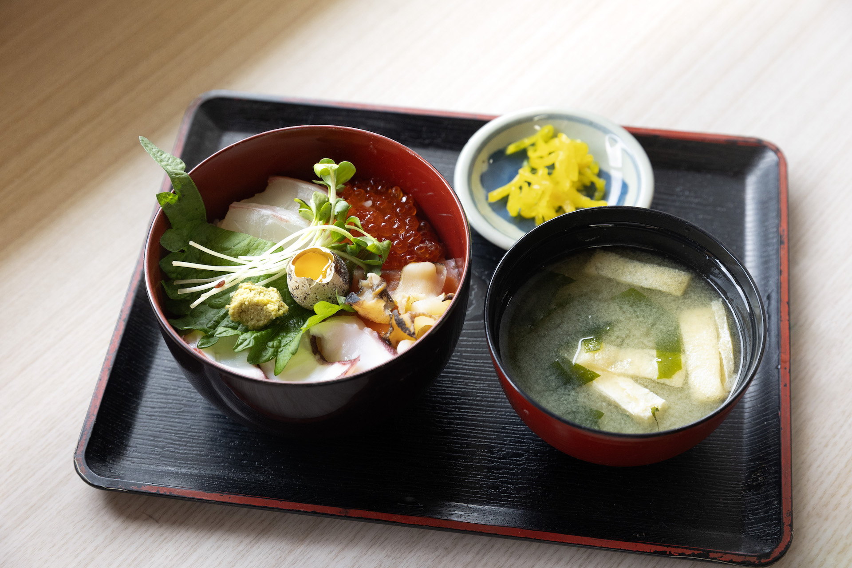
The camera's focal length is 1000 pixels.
the yellow pickled radish width, estimated	2.0 in
camera-to-yellow pickled radish distance	17.9 in
depth at the blue and white dish at x=502, y=167	18.7 in
